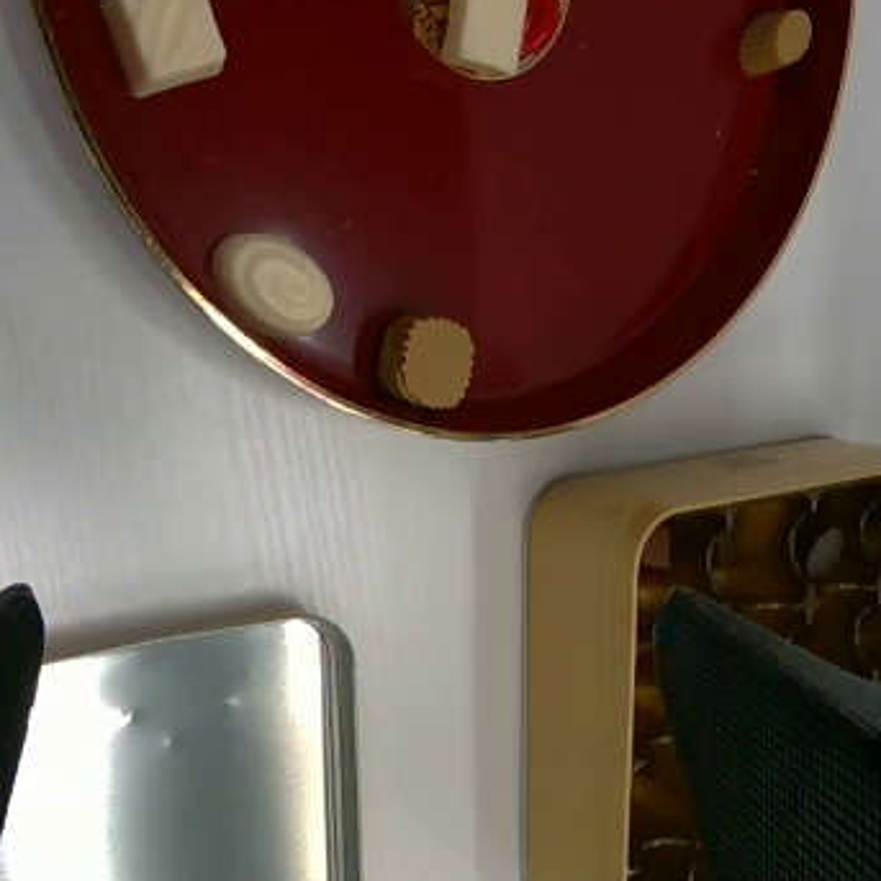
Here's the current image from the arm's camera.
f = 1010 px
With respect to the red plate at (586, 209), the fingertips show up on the left side of the frame.
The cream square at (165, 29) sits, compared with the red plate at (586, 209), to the left in the photo.
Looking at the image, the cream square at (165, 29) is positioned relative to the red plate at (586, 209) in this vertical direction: up.
